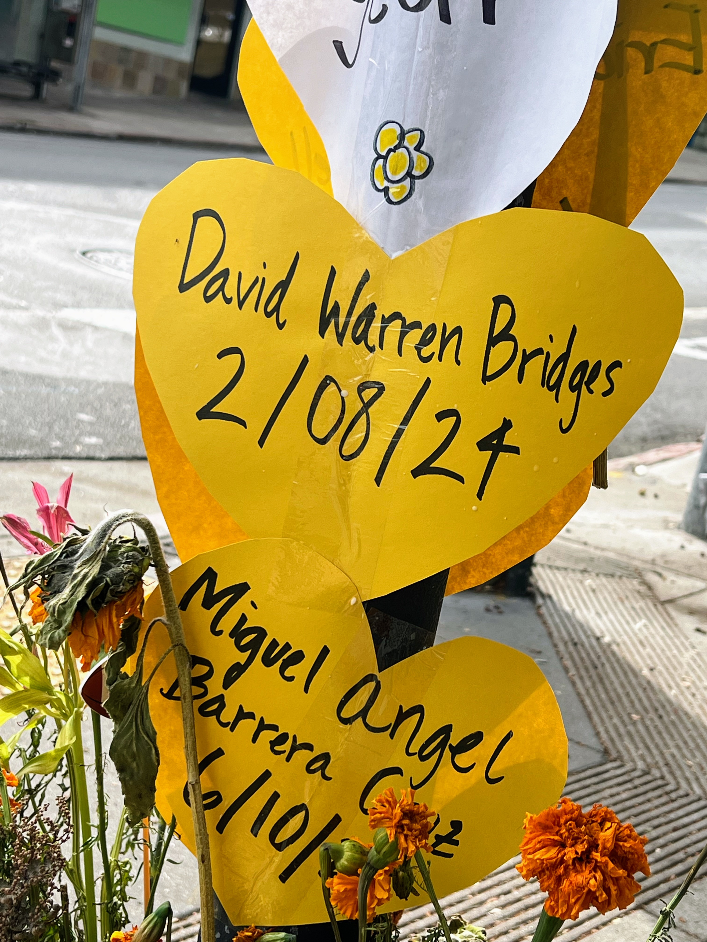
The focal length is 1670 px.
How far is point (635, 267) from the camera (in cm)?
80.8
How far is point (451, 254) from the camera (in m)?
0.815
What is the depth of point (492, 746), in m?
0.858
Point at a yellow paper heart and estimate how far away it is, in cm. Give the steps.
Location: (390, 364)
Opposite edges: (141, 337), (651, 390)
Span in pixels = √((651 − 141)² + (390 − 337)²) = 513 px
True span ≈ 25.5 cm
Depth = focal length × true span ÷ span in pixels = 1670 × 25.5 ÷ 513 = 83.0 cm
